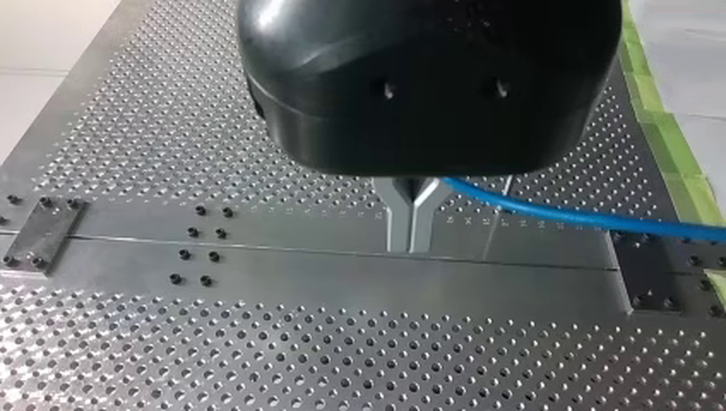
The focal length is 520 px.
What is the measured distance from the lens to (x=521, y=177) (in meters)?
0.620

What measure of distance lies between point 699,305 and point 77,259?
24.50 inches

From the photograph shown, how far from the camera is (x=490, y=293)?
516 millimetres

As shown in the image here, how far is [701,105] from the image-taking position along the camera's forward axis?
2.345 feet

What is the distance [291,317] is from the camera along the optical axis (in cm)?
49.5

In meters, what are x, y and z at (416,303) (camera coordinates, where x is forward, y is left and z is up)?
(0.507, -0.047, -0.080)

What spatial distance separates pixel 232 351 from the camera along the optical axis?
0.472 metres

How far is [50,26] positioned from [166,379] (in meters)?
0.685

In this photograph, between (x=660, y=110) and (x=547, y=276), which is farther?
(x=660, y=110)

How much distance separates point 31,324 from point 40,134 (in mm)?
283

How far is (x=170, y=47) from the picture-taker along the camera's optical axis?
0.783 metres

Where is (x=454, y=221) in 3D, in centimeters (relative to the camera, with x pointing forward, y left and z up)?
(57.3, -9.5, 0.0)

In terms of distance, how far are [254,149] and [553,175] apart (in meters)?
0.365

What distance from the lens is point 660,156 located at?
645mm

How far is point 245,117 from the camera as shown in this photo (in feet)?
2.241

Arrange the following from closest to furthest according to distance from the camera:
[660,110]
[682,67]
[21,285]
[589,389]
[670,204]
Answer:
1. [589,389]
2. [21,285]
3. [670,204]
4. [660,110]
5. [682,67]

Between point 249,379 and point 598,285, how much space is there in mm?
349

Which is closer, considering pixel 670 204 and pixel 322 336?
pixel 322 336

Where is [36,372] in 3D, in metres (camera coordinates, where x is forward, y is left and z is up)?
(0.457, 0.291, -0.132)

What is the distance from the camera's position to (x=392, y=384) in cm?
45.5

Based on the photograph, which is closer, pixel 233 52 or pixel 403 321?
pixel 403 321

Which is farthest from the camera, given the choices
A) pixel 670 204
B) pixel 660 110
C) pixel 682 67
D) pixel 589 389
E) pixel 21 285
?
pixel 682 67

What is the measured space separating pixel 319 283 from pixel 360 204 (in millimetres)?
113
